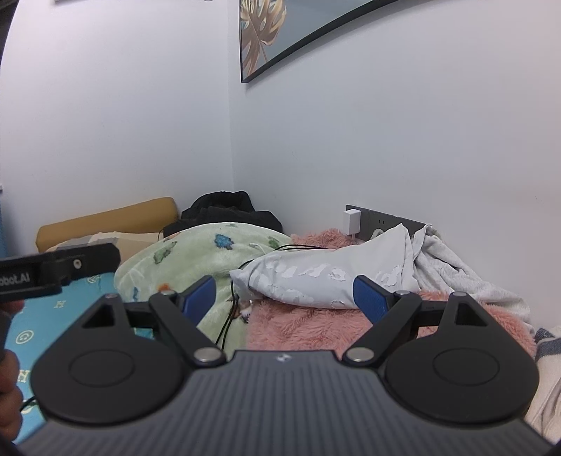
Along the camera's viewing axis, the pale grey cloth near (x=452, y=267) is 0.392 m out.
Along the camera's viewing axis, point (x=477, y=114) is 0.331 m out.
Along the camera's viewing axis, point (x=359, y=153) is 0.614 m out.
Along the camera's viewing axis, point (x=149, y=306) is 0.082 m out.
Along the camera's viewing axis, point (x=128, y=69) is 1.061 m out.
